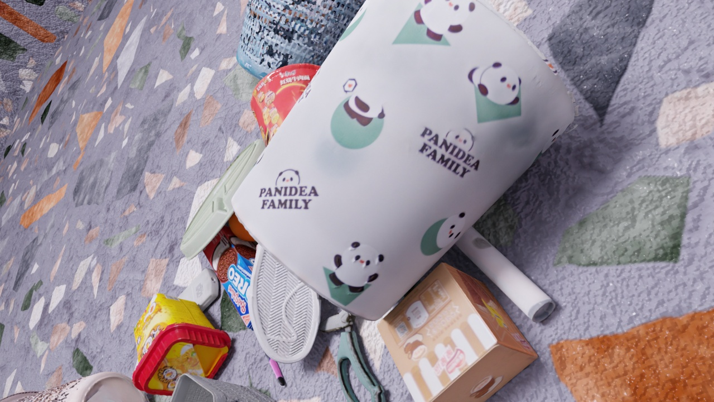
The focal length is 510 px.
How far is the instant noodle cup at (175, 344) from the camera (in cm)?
75.9
